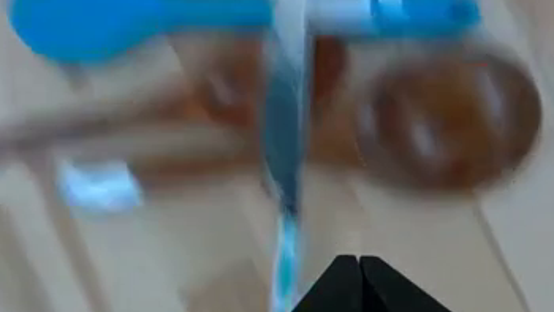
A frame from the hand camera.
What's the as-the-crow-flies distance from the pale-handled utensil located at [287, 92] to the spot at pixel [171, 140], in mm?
approximately 60 mm
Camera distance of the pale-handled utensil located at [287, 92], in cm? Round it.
approximately 21 cm
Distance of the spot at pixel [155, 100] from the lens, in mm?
approximately 236 mm
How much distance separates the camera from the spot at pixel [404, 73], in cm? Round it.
approximately 20 cm
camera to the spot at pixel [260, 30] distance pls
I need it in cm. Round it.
approximately 22 cm
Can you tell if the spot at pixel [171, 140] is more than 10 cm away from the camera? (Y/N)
Y
